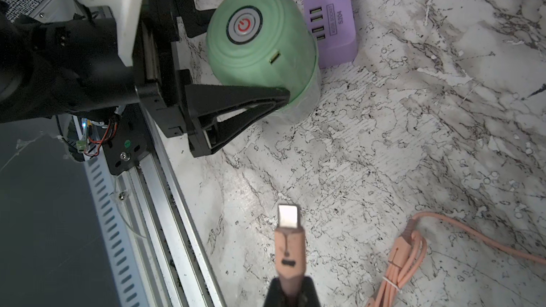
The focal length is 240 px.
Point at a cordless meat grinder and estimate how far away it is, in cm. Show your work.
Pixel: (261, 45)
Endpoints: (243, 85), (301, 14)
Span in pixels = sqrt((301 - 243)^2 + (85 - 14)^2) = 92 px
Real span: about 6.8 cm
Depth = focal length * real span / span in pixels = 240 * 6.8 / 92 = 17.7 cm
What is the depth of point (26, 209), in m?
0.385
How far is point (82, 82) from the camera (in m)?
0.165
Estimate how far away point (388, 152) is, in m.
0.244
